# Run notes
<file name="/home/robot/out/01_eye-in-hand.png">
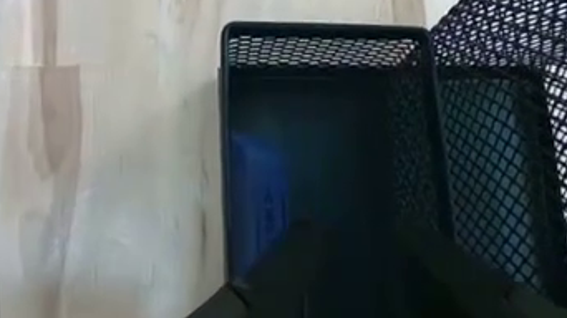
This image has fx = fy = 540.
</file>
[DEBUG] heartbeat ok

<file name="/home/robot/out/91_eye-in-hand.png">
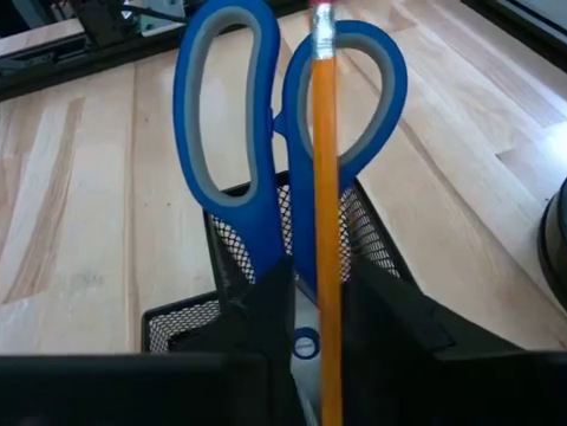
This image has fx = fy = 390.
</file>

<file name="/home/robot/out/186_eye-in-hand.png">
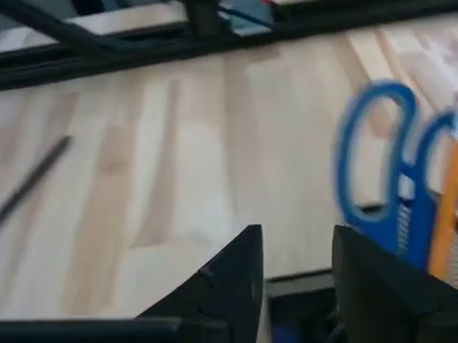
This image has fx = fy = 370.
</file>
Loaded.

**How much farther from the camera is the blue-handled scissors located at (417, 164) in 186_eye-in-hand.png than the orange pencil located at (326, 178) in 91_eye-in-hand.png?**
74 millimetres

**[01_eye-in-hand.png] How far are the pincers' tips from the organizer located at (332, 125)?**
57 millimetres

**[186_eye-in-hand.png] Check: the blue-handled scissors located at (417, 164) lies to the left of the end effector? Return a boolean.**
false

